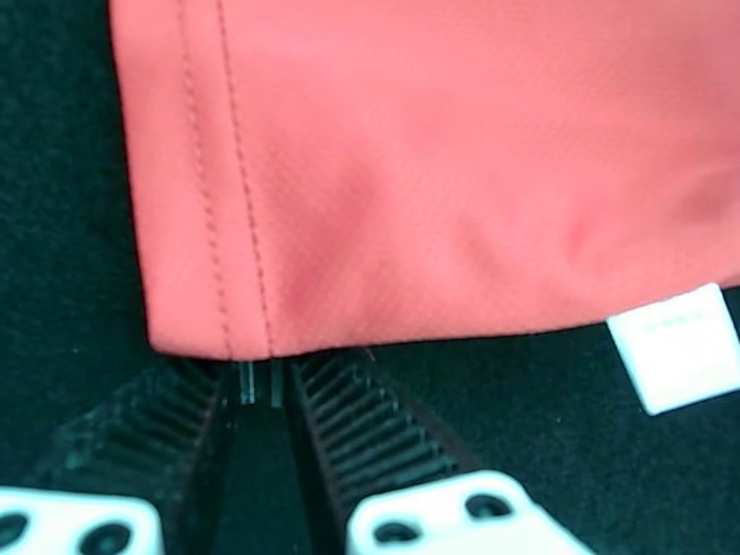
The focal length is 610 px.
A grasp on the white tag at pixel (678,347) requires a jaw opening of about 2 cm.
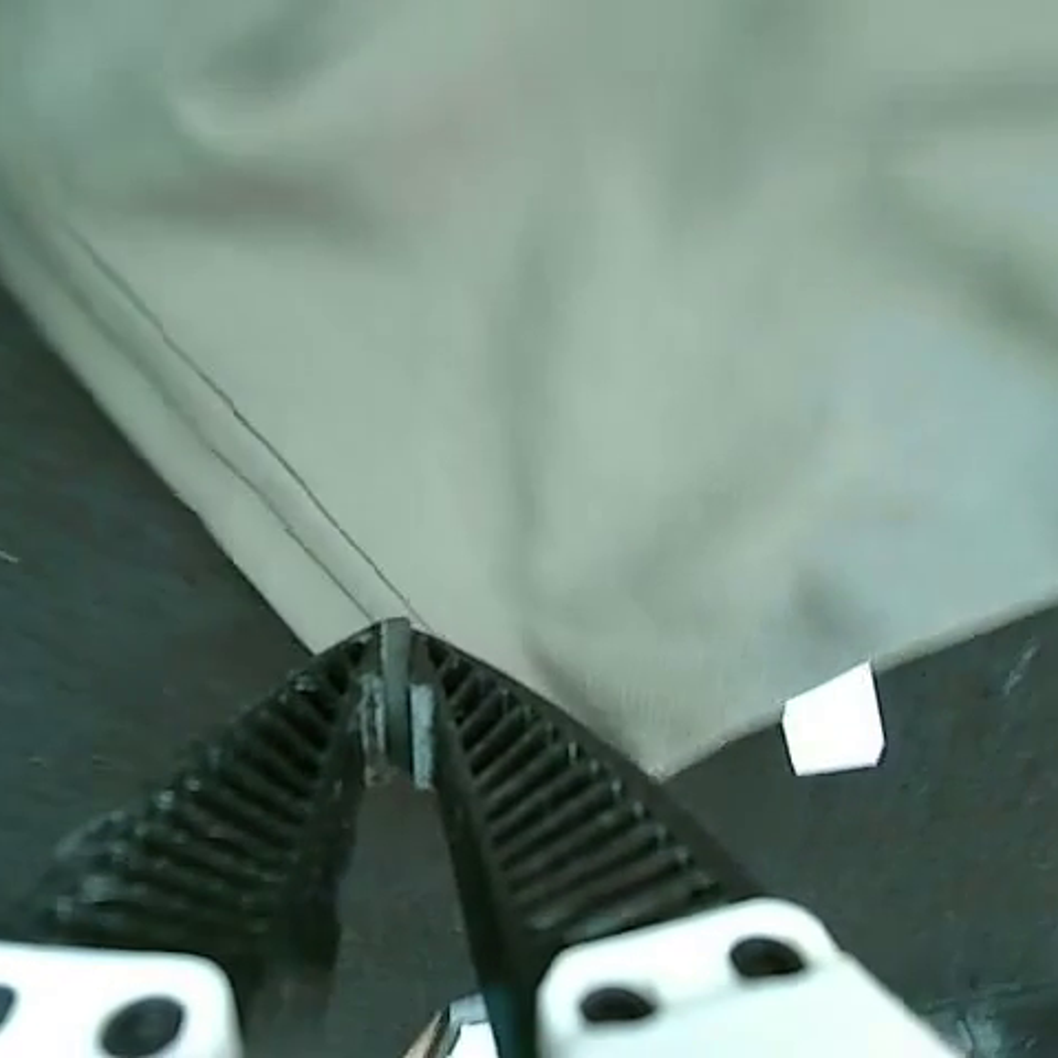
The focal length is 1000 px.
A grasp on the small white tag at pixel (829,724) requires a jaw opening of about 2 cm.
